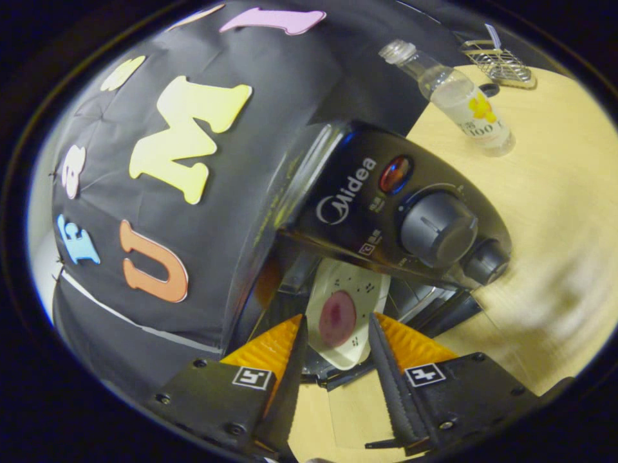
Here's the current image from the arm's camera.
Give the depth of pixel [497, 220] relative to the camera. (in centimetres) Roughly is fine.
The z-distance from the camera to pixel [497, 220] is 9 centimetres.
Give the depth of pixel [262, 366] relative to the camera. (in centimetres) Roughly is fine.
The z-distance from the camera to pixel [262, 366] is 7 centimetres.
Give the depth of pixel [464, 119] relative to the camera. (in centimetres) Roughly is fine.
The z-distance from the camera to pixel [464, 119] is 14 centimetres.
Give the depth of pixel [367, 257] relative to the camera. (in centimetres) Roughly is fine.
The z-distance from the camera to pixel [367, 257] is 8 centimetres.
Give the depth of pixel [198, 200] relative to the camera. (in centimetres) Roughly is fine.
The z-distance from the camera to pixel [198, 200] is 45 centimetres.
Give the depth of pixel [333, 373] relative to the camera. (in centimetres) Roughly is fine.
The z-distance from the camera to pixel [333, 373] is 22 centimetres.
